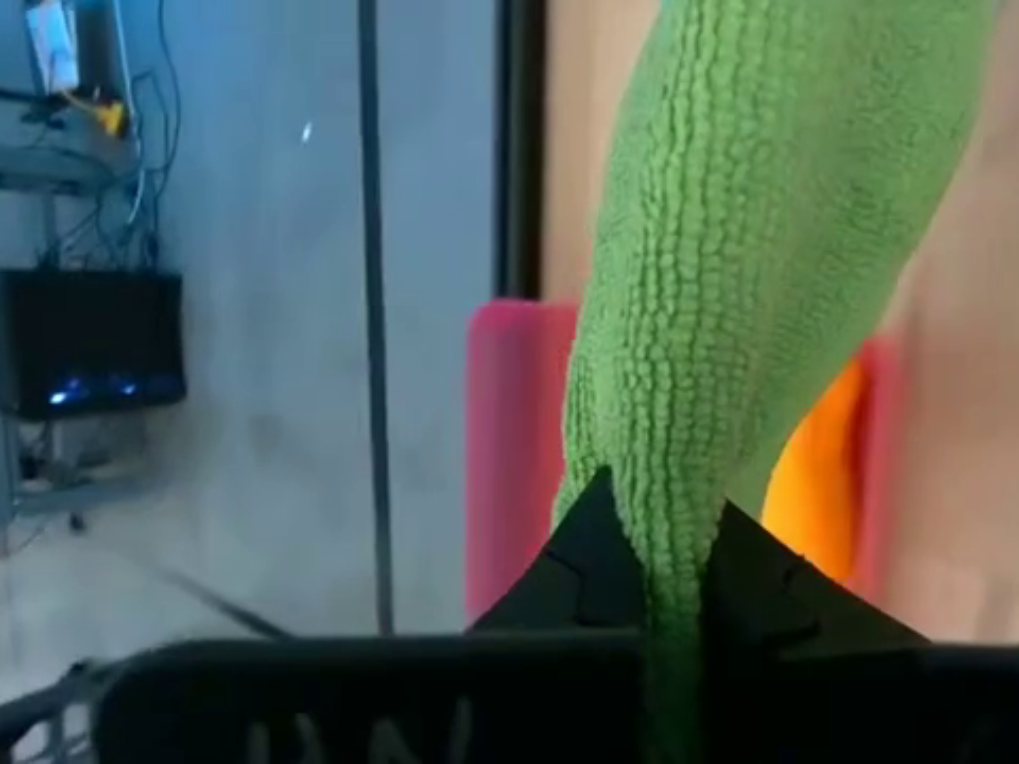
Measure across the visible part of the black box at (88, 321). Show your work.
Real span ≈ 49.5 cm
Endpoints: (86, 270), (92, 414)
Span in the image = sqrt((92 - 86)^2 + (414 - 270)^2) = 144 px
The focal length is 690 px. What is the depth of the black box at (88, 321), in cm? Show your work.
Depth = focal length * real span / span in the image = 690 * 49.5 / 144 = 237.2 cm
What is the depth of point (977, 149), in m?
0.251
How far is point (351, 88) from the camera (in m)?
1.779
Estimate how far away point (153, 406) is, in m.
2.650
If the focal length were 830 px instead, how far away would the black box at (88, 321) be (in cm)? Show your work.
Depth = focal length * real span / span in the image = 830 * 49.5 / 144 = 285.3 cm
